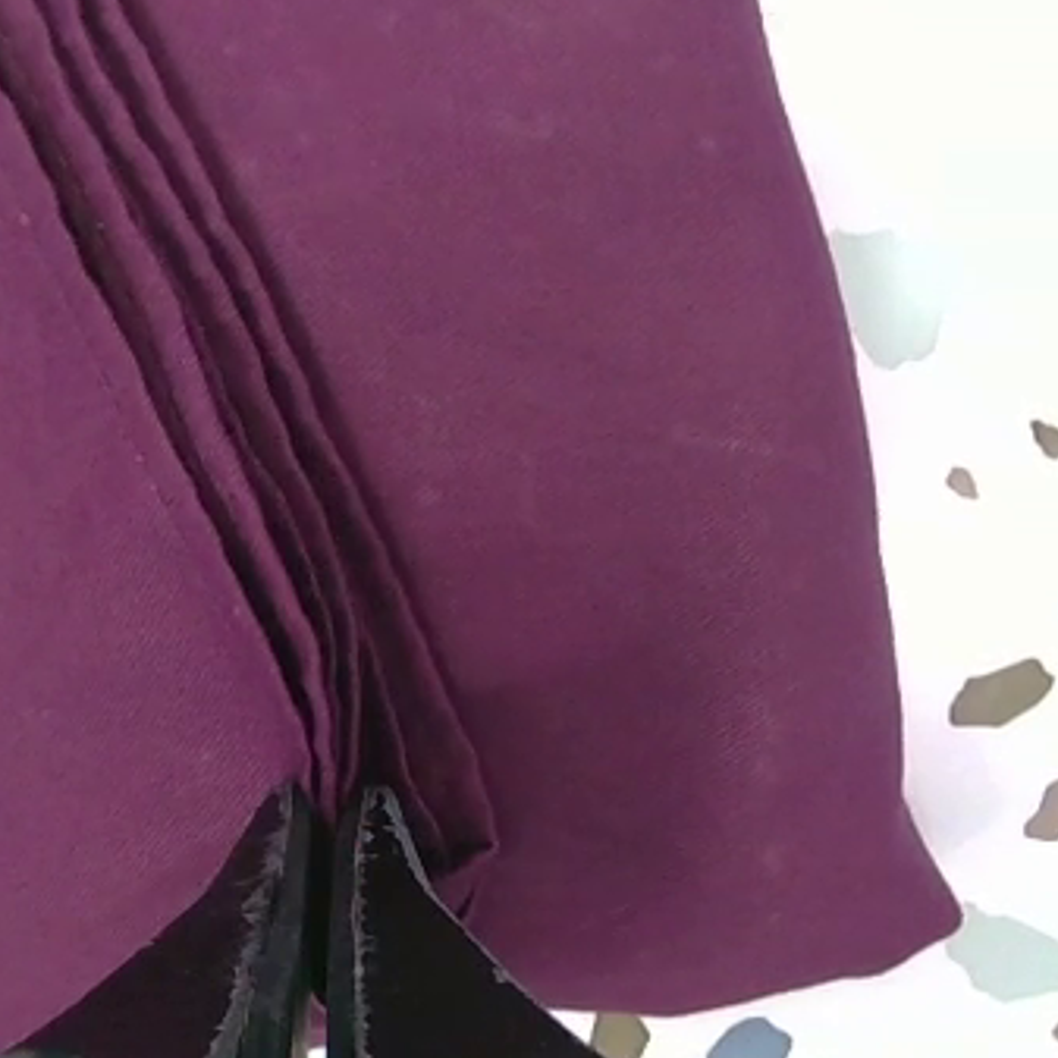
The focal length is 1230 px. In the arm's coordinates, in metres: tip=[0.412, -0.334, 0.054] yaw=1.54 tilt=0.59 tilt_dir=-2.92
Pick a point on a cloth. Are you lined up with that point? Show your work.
Cloth: pixel (67, 340)
Spot straight below the gripper: (355, 767)
Error right in the picture ~ -0.034 m
Error up in the picture ~ 0.054 m
Picture right, in the arm's axes = (cos(yaw), sin(yaw)) = (cos(1.54), sin(1.54)) = (0.031, 1.000)
Picture up, in the arm's axes = (-sin(yaw), cos(yaw)) = (-1.000, 0.031)
Move = error right * picture right + error up * picture up = -0.034 * (0.031, 1.000) + 0.054 * (-1.000, 0.031) = (-0.055, -0.032) m
New position = tip + move = (0.412, -0.334) + (-0.055, -0.032) = (0.357, -0.366) m
Distance to move = sqrt((-0.055)**2 + (-0.032)**2) = 0.064 m
Lined up (within 0.02 m)? 0.064 >= 0.02, so no
